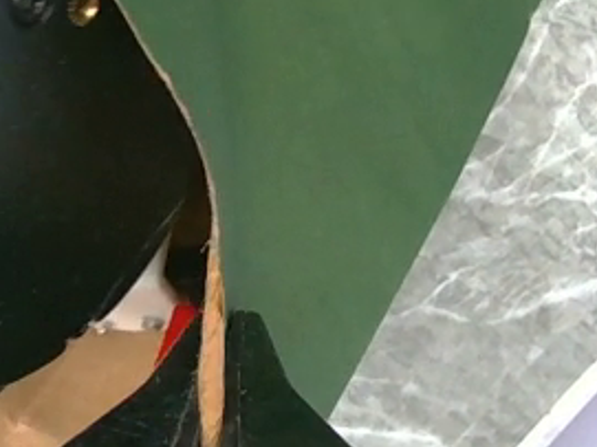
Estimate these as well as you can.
Between pixel x=62, y=14 and pixel x=479, y=260, what's closest to the camera?
Pixel x=62, y=14.
depth check: pixel x=393, y=357 vs pixel x=188, y=419, which is farther
Pixel x=393, y=357.
What's the camera depth reading for pixel x=175, y=27? A rough figure will do.
11 centimetres.
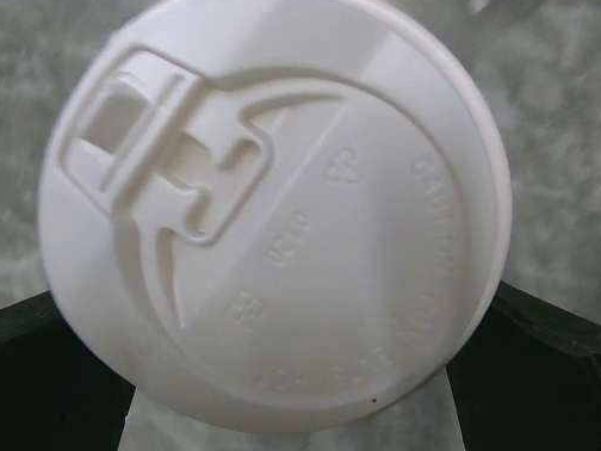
Between pixel x=335, y=329 and pixel x=35, y=24, what's closest to the camera?
Pixel x=335, y=329.
depth check: pixel x=397, y=290 vs pixel x=439, y=445, which is farther
Pixel x=439, y=445.
What's the camera depth reading for pixel x=43, y=303? A rough figure will do.
10 centimetres.
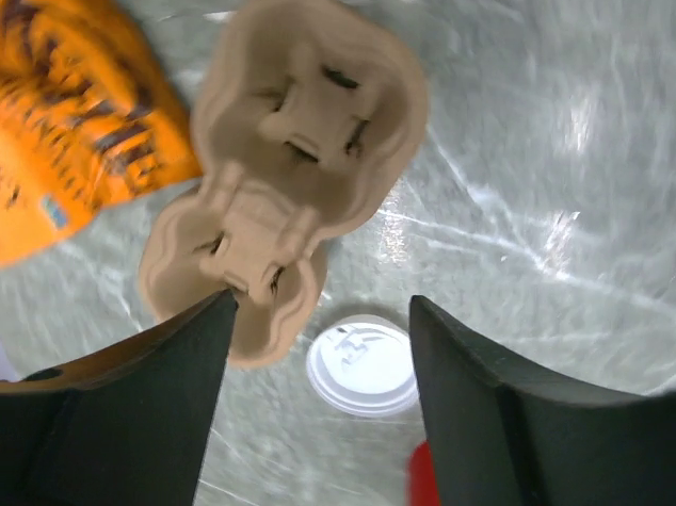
Between pixel x=44, y=325 and pixel x=372, y=33, what's closest to the camera?
Pixel x=372, y=33.
depth check: pixel x=144, y=264 vs pixel x=16, y=200, which is farther
Pixel x=16, y=200.
What's the camera depth reading for pixel x=504, y=273? A rough figure will do.
28 centimetres.
